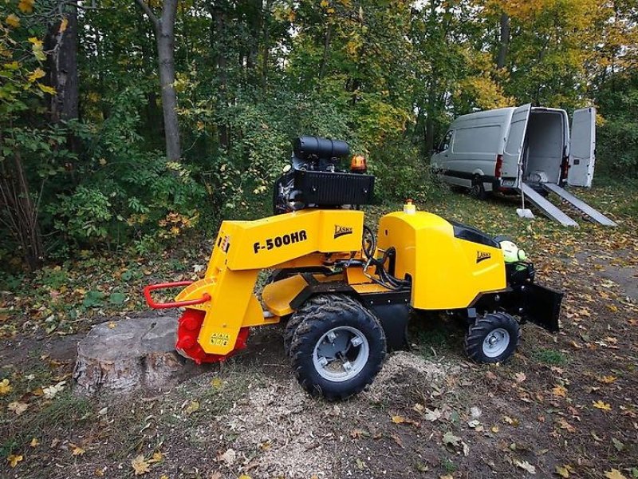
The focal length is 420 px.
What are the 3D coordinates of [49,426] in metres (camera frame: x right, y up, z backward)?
(-1.77, -1.23, -2.76)

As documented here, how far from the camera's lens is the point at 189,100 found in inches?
232

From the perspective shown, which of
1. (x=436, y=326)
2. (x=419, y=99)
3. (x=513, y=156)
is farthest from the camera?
(x=419, y=99)

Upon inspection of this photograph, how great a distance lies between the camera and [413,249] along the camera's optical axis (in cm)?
338

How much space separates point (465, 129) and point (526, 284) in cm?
999

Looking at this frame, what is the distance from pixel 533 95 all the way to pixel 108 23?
48.6 ft

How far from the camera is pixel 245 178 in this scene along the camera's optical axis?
580 cm

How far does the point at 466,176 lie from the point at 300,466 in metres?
11.6

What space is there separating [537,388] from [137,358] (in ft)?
10.4

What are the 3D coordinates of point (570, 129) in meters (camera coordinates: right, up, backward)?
(6.79, 2.96, -11.35)

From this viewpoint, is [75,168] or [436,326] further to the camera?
[75,168]

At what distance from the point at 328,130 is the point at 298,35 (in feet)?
10.6

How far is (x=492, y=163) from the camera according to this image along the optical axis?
11.2 m

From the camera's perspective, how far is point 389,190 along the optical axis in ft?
35.5

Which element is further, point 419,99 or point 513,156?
point 419,99

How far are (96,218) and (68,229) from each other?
39 cm

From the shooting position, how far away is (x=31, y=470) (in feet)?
8.03

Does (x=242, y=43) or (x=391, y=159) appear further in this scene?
(x=391, y=159)

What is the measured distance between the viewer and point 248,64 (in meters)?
7.50

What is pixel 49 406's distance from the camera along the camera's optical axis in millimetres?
2902

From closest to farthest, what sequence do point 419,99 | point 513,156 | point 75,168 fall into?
point 75,168, point 513,156, point 419,99

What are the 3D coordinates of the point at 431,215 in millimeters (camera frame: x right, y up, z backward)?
(1011, 218, -3770)

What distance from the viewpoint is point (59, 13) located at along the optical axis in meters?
4.79
